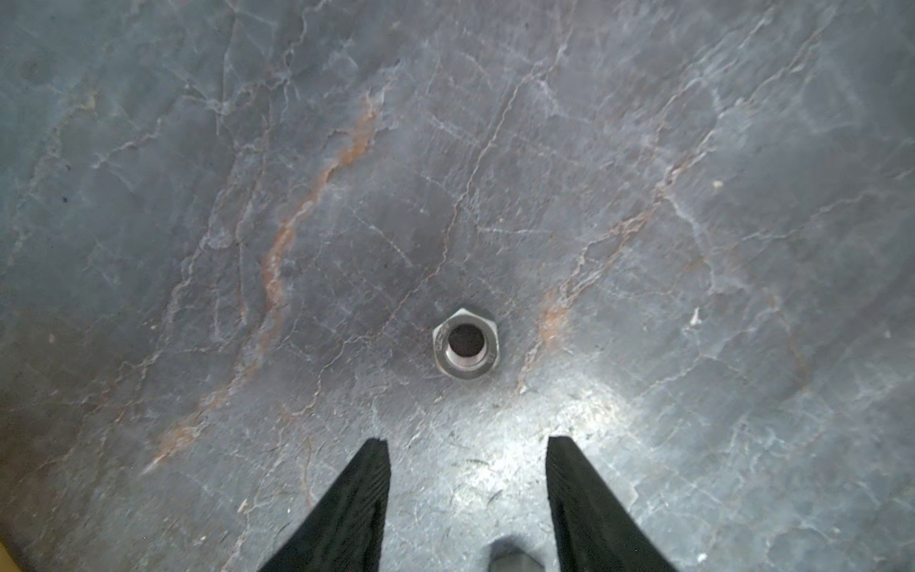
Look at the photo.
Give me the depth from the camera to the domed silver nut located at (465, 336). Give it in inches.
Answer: It's 5.1 in away.
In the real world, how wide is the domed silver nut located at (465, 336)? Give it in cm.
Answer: It measures about 2.6 cm.
